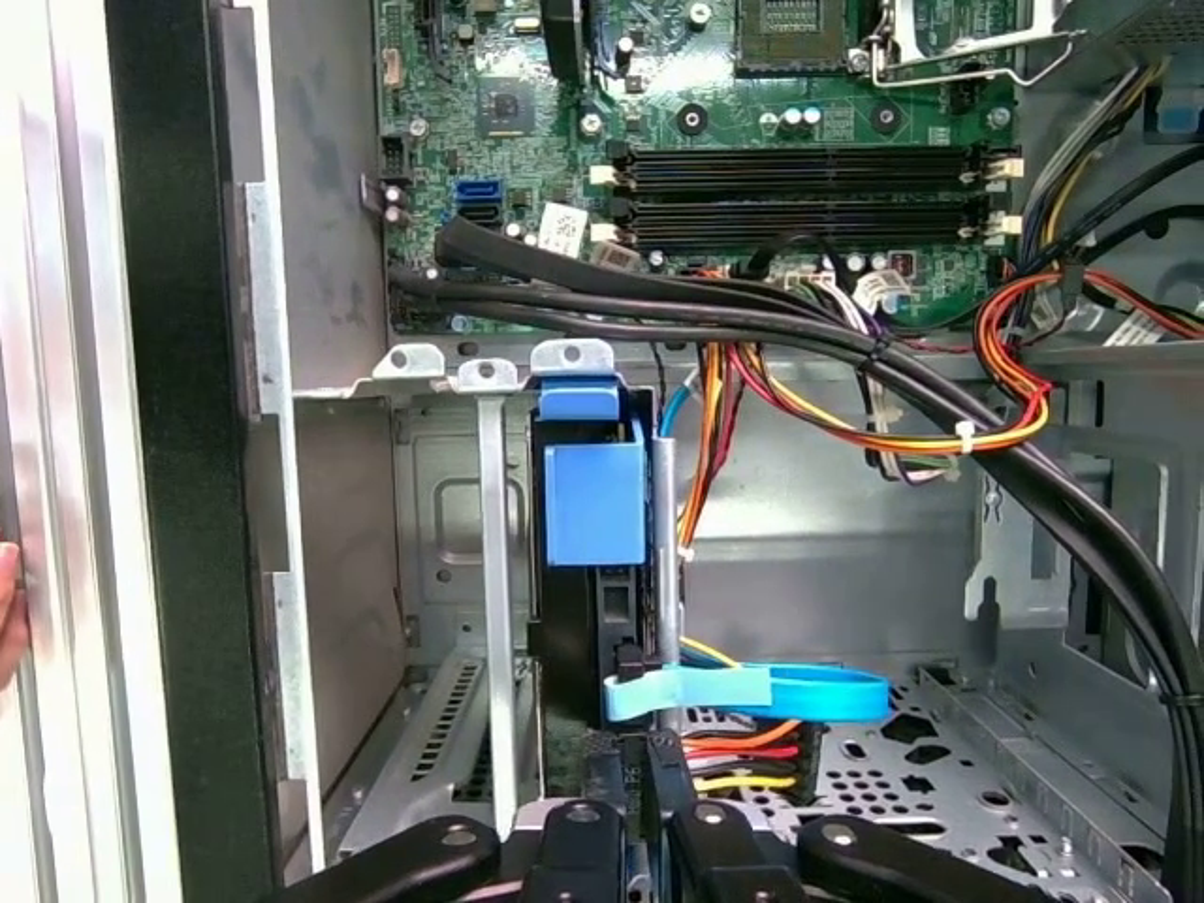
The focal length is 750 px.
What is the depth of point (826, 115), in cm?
28.4
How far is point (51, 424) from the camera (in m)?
0.316
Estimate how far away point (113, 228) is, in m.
0.307
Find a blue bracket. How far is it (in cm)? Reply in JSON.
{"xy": [824, 695], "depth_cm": 15.8}
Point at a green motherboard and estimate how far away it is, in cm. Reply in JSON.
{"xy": [475, 108], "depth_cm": 28.4}
